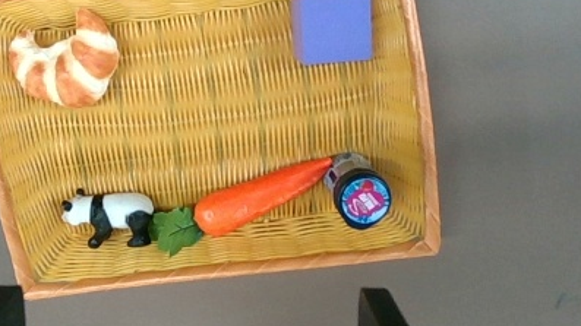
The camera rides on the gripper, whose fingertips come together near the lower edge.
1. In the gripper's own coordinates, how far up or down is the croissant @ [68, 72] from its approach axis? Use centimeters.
Up 6.3 cm.
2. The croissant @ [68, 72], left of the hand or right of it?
Left.
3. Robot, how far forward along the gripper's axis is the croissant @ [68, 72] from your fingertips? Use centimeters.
~35.4 cm.
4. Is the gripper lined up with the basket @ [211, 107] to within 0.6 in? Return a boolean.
False
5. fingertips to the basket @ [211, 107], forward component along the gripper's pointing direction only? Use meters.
~0.401 m.
